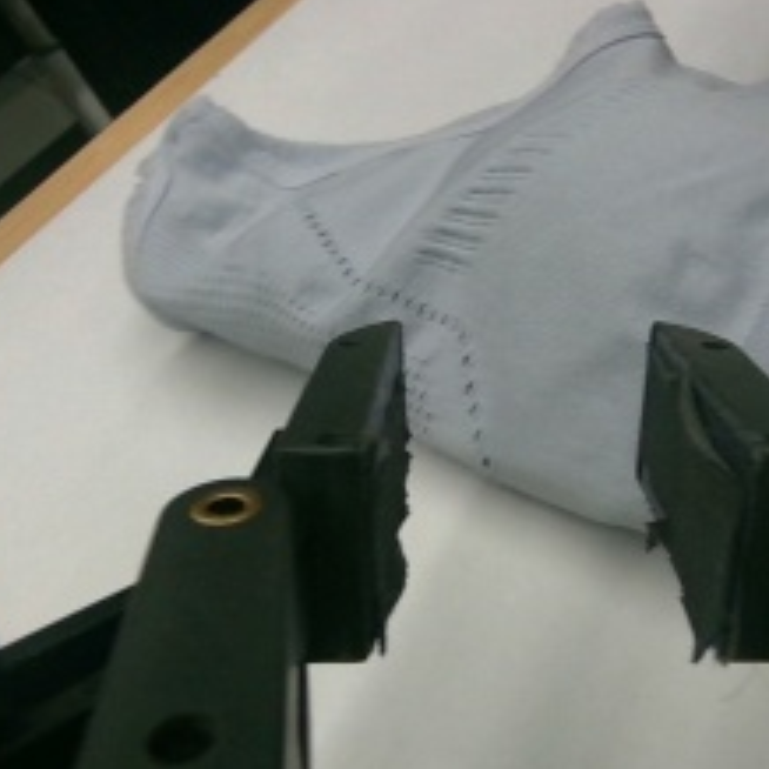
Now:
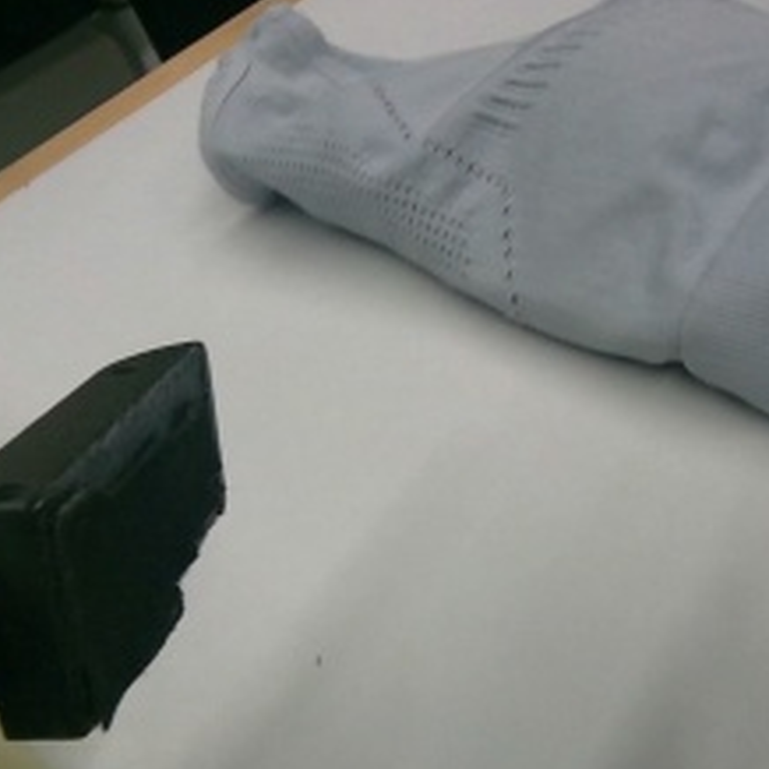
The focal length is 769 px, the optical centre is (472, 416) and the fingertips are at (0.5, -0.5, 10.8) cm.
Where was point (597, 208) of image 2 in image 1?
[567, 363]
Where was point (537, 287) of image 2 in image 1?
[510, 451]
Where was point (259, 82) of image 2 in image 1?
[182, 197]
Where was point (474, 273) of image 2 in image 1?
[438, 430]
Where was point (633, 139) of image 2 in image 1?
[600, 283]
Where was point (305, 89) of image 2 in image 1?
[235, 194]
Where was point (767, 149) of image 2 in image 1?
[752, 280]
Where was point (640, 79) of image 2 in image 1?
[600, 208]
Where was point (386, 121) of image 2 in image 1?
[322, 257]
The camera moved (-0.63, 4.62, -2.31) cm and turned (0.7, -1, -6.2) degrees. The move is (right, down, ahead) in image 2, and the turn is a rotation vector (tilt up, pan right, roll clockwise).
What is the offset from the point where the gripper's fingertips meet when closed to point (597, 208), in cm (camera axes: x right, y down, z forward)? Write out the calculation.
Same point in image 1: (567, 363)
Lens distortion: small
Without the rotation = (567, 363) rotated by (-0.7, 1, 6.2) degrees = (585, 384)
Shift in y = 384 - 208 = 176 px
Pixels from centre = 384 - 416 = -32 px
Depth = (focal length · move down - pixels from centre · move ahead) / shift = (769 · 4.62 - (-32) · (-2.31)) / 176 = (3552.78 - 73.92) / 176 = 3478.86 / 176 = 19.8 cm
Right of the camera = (x - centre x) · depth / focal length = (597 - 472) · 19.8 / 769 = 3.2 cm
Down from the camera = (y - centre y) · depth / focal length = (208 - 416) · 19.8 / 769 = -5.4 cm
Offset = (right, down, depth) - fingertips = (3.2, -5.4, 19.8) - (0.5, -0.5, 10.8) = (2.7, -4.9, 9.0) cm
Would closing now pinch that exact spot? no
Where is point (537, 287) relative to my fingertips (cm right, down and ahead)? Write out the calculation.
Same point in image 1: (510, 451)
Lens distortion: small
Without the rotation = (510, 451) rotated by (-0.7, 1, 6.2) degrees = (519, 465)
Shift in y = 465 - 287 = 178 px
Pixels from centre = 465 - 416 = 49 px
Depth = (focal length · move down - pixels from centre · move ahead) / shift = (769 · 4.62 - 49 · (-2.31)) / 178 = (3552.78 - (-113.19)) / 178 = 3665.97 / 178 = 20.6 cm
Right of the camera = (x - centre x) · depth / focal length = (537 - 472) · 20.6 / 769 = 1.7 cm
Down from the camera = (y - centre y) · depth / focal length = (287 - 416) · 20.6 / 769 = -3.5 cm
Offset = (right, down, depth) - fingertips = (1.7, -3.5, 20.6) - (0.5, -0.5, 10.8) = (1.2, -3.0, 9.8) cm
Would closing now pinch that exact spot? no
